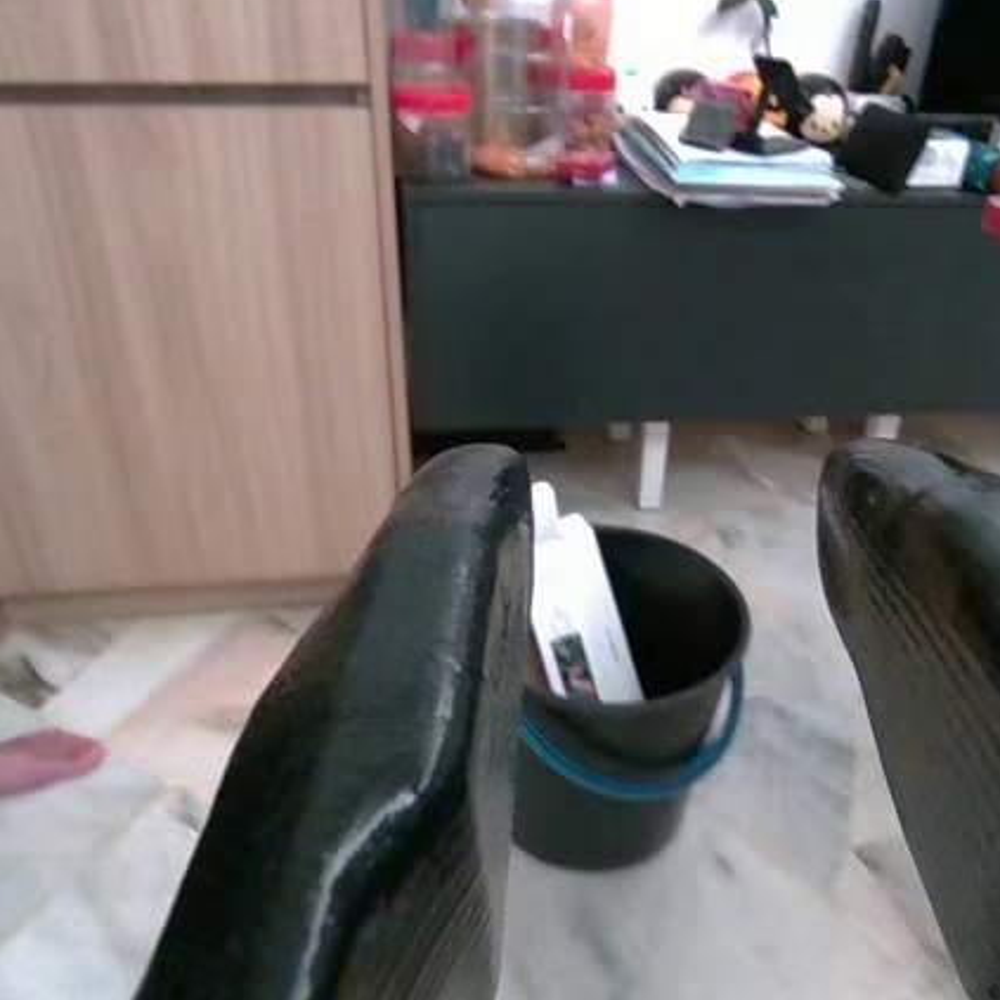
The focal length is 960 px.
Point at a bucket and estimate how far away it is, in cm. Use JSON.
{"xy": [608, 771], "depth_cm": 89.2}
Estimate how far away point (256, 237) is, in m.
1.047
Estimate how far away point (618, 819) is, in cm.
94.3
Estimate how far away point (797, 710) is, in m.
1.223
